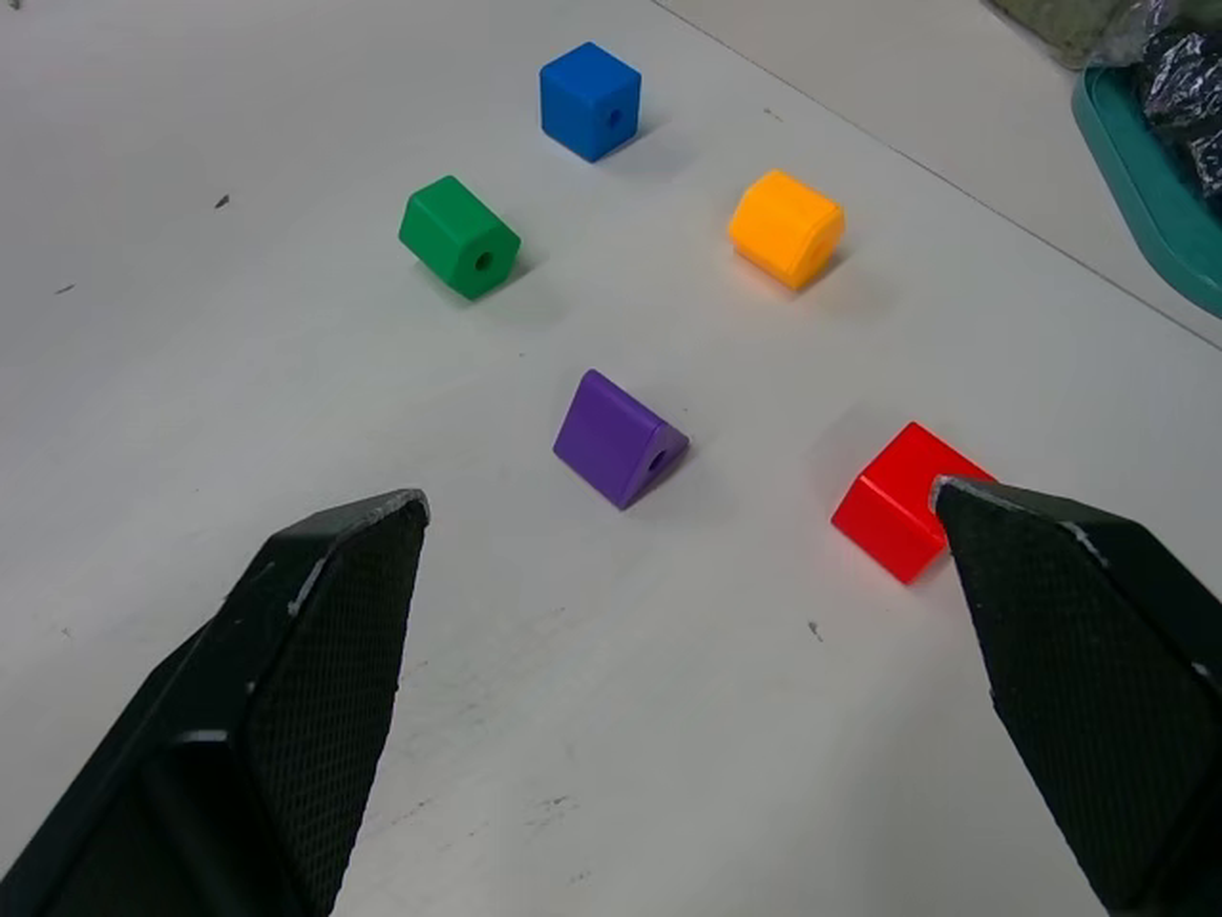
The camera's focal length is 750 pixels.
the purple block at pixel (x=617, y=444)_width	3.3 centimetres
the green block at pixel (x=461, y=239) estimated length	4.1 centimetres
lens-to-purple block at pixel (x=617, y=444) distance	21.1 centimetres
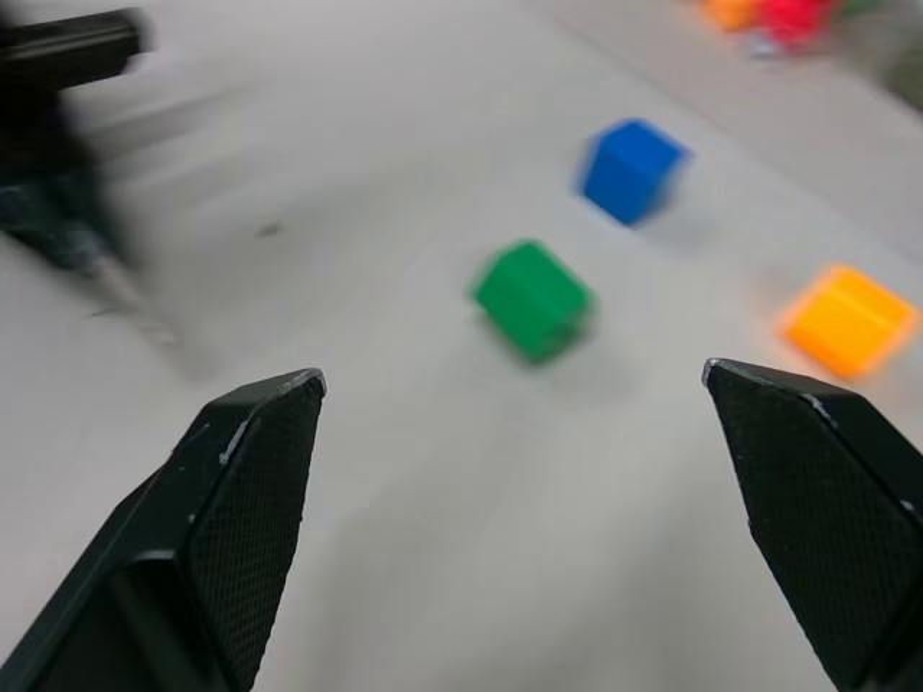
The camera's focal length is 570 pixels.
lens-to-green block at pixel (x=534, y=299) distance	17.8 centimetres
